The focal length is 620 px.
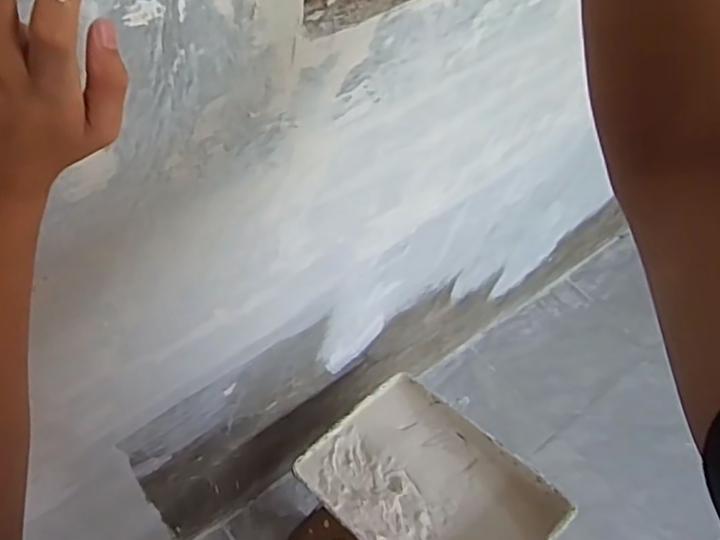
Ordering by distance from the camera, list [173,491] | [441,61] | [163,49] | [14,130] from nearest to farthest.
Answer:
[14,130] < [163,49] < [441,61] < [173,491]

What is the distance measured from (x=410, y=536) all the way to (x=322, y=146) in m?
0.639

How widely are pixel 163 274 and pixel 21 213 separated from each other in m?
0.228

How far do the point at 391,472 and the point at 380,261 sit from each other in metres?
0.364

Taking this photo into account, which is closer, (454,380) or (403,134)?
(403,134)

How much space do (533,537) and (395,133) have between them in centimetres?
67.6

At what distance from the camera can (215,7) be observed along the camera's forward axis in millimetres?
374

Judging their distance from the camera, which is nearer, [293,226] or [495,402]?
[293,226]

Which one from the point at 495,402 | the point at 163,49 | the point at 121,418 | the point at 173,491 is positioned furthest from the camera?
the point at 495,402

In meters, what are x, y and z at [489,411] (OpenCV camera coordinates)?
(0.317, 0.354, 1.580)

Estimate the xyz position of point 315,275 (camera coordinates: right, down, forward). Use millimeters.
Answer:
(-56, 7, 756)

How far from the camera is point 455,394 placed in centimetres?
159.4

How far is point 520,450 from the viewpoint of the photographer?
60.56 inches

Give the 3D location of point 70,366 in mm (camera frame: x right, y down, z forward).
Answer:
(-265, 88, 537)

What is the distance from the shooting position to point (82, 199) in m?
0.405

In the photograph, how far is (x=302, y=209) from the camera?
625 mm

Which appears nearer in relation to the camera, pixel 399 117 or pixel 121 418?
pixel 399 117

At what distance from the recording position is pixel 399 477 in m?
0.987

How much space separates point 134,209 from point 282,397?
1.988 ft

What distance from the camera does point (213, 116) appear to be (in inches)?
17.14

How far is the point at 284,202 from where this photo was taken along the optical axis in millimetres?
588

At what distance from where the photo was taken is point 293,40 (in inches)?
17.28

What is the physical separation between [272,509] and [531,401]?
0.687 metres
